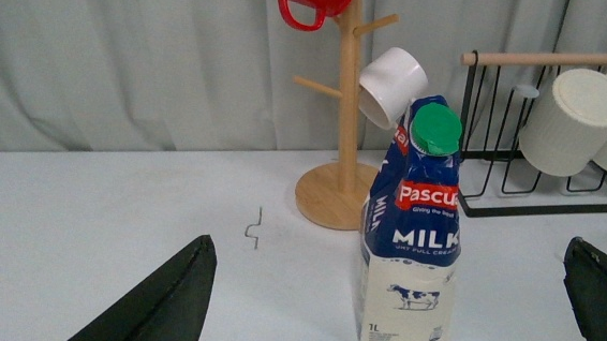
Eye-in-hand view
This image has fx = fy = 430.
The distance separating the milk located at (413,228) from the fingertips is 17.9 cm.
